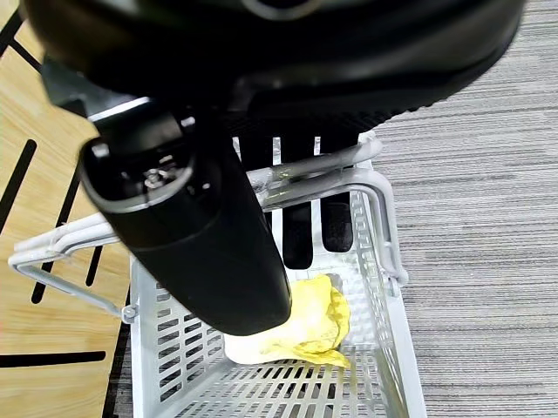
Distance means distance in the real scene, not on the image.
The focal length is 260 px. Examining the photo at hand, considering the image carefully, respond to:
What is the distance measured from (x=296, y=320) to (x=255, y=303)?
0.957 ft

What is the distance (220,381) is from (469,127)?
82.6 cm

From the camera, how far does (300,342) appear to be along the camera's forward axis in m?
0.343

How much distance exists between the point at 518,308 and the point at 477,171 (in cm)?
32.3

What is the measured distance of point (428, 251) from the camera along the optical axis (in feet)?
1.961

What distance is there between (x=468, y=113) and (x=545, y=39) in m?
0.397

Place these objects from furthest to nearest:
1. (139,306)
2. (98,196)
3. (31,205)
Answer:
(31,205) → (139,306) → (98,196)

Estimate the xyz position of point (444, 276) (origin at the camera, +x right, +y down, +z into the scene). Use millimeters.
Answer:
(358, 127, 571)

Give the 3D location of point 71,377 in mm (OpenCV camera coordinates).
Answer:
(-345, 265, 432)

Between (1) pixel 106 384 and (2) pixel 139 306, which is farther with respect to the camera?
(1) pixel 106 384

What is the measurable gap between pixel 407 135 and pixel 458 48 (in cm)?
78.2

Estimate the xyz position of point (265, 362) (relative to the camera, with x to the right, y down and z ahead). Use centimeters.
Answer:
(-1.7, 18.4, 33.3)

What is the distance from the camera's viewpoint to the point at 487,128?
0.696 metres

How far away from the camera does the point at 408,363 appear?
20.1cm

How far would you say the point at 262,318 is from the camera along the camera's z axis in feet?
0.280

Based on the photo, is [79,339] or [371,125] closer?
[371,125]

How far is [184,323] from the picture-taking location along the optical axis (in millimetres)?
333

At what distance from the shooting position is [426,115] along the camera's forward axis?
2.437ft

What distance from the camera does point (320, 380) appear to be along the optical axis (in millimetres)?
292

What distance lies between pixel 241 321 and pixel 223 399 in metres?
0.258

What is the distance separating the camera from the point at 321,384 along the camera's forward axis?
0.934 ft

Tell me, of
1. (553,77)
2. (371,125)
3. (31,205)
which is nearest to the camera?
(371,125)

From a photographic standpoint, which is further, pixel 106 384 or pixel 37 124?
pixel 106 384
